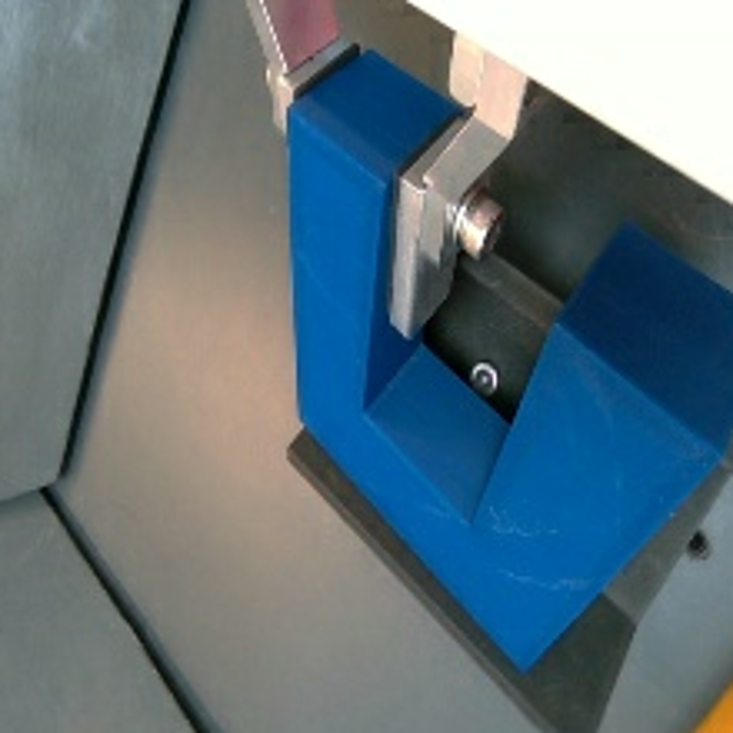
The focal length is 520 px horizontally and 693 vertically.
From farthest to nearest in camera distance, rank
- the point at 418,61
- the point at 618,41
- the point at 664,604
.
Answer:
the point at 418,61 → the point at 664,604 → the point at 618,41

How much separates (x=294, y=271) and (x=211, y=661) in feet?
0.625

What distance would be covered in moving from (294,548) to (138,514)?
10.6cm

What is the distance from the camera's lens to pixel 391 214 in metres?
0.117

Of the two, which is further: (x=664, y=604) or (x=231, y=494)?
(x=231, y=494)

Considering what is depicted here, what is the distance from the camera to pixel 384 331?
0.147 m

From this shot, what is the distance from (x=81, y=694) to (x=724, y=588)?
0.296 m

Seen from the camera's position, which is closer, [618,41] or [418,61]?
[618,41]

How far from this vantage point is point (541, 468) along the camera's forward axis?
118mm

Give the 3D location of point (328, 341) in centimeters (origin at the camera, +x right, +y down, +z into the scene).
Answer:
(-1.2, -0.6, 15.5)

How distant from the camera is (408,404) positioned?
16.5 centimetres

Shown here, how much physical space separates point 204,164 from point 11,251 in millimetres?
110

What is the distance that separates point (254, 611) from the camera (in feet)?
0.828

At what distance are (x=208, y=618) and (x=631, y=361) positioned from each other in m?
0.237

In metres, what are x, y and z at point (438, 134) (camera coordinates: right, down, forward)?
(0.016, -0.039, 0.117)

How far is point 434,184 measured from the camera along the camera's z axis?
10.8cm

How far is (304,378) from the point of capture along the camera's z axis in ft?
0.578

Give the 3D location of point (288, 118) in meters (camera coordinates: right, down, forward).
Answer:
(-0.019, -0.044, 0.122)

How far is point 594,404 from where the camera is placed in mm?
100

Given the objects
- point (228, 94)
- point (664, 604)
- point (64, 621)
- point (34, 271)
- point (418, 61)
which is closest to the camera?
point (664, 604)

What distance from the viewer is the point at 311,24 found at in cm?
12.5

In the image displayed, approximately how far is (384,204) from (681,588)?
140mm

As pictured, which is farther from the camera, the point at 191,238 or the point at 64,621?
the point at 64,621
